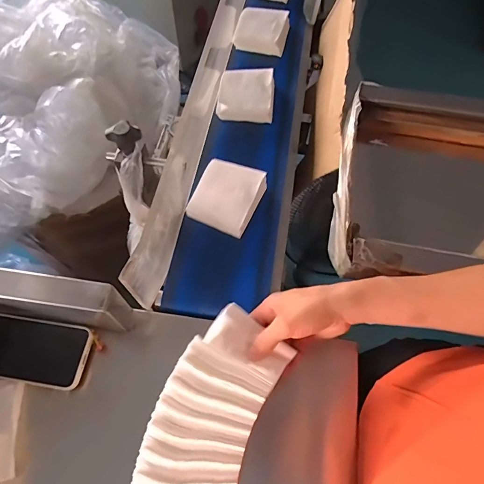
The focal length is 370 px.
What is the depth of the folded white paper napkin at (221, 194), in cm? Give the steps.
Edge pixels: (242, 165), (212, 227)
Real span ≈ 10.4 cm
Span in the image = sqrt((242 - 212)^2 + (227 - 165)^2) = 69 px
Depth = focal length * real span / span in the image = 370 * 10.4 / 69 = 55.8 cm
